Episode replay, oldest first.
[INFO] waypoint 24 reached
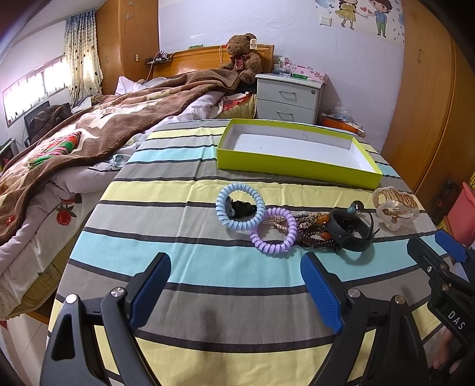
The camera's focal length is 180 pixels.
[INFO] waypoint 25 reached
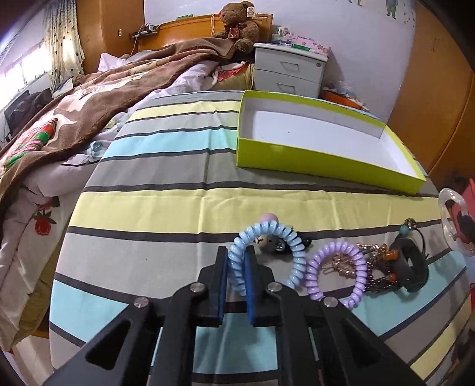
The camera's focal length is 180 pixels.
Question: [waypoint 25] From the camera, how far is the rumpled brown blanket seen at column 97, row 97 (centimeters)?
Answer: 44.6 centimetres

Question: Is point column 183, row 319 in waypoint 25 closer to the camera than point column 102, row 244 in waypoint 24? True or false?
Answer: true

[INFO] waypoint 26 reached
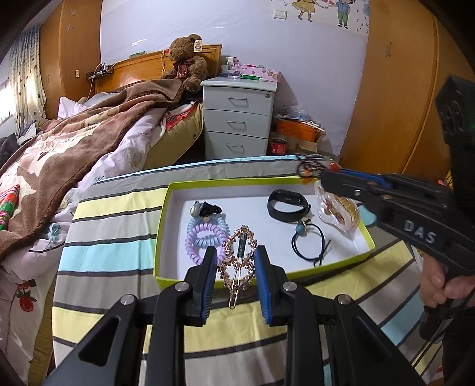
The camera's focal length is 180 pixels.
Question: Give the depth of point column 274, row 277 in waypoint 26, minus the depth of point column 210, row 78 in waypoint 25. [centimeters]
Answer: -60.9 centimetres

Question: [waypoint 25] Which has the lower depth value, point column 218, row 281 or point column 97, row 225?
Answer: point column 218, row 281

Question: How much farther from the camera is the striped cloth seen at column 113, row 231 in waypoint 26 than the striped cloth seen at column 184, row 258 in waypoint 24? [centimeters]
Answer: 5.8 centimetres

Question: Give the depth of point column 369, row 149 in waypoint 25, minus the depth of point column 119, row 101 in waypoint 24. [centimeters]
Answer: -89.3 centimetres

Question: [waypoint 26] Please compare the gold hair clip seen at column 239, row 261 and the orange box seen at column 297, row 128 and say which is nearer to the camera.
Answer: the gold hair clip

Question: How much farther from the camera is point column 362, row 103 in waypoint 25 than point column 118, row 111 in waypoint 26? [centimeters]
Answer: 23.3 centimetres

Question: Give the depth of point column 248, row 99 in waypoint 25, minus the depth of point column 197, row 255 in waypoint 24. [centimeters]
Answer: 8.2 centimetres

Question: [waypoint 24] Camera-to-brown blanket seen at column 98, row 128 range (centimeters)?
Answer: 64.7 centimetres

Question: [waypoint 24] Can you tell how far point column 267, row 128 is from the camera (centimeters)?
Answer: 36.1 centimetres

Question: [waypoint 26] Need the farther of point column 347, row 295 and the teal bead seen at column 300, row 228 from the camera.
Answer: the teal bead seen at column 300, row 228

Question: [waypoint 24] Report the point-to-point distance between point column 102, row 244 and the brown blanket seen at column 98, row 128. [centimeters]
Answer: 81.0 centimetres

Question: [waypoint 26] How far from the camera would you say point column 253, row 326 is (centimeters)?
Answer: 15.9 centimetres

